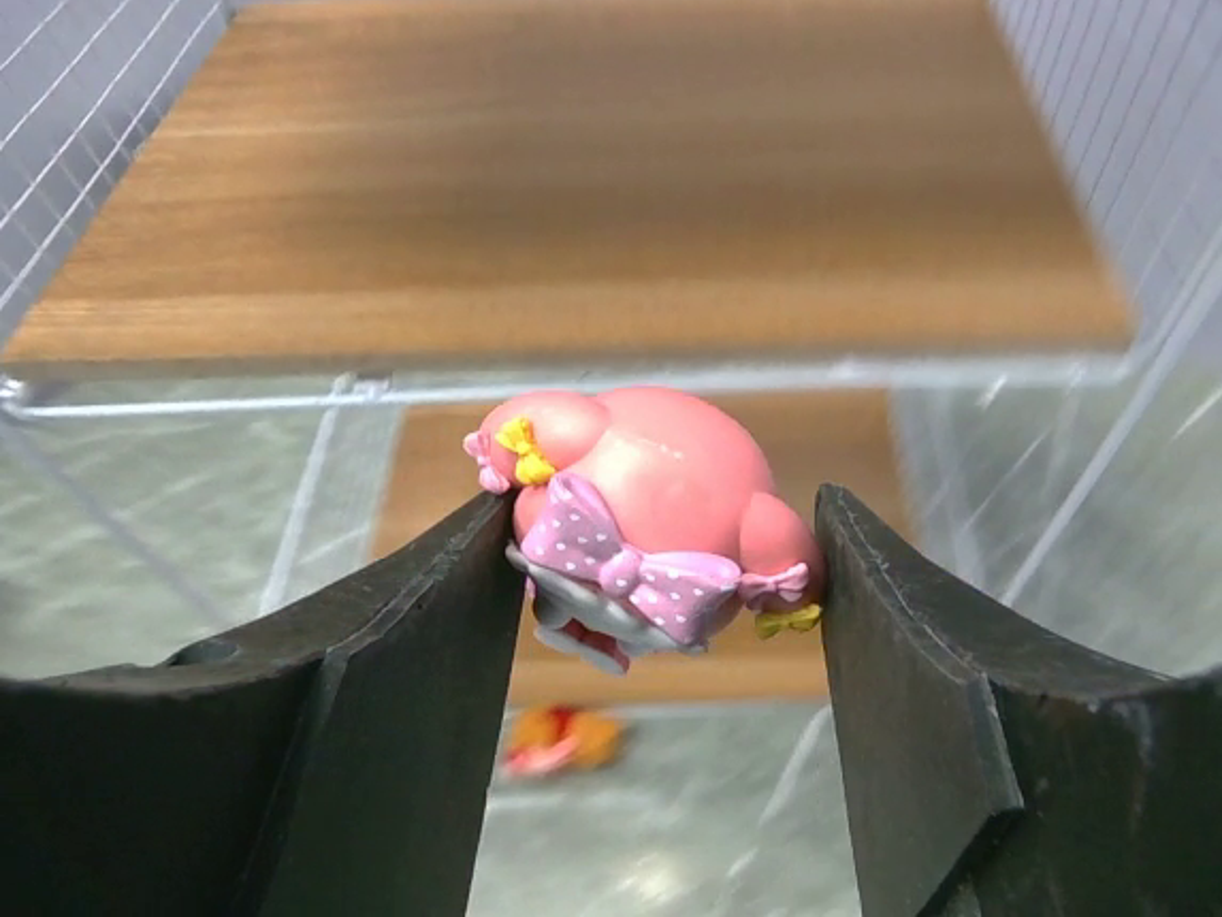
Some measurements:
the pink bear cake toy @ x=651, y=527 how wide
3.9 centimetres
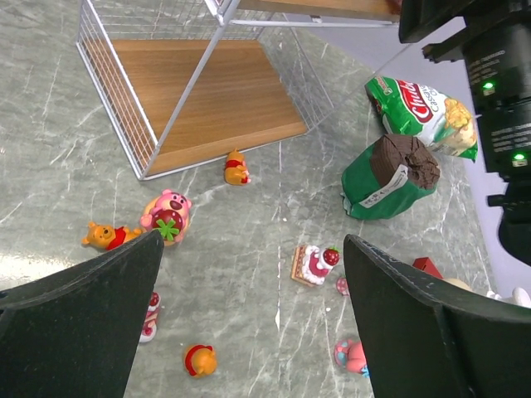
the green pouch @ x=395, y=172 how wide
11.6 centimetres
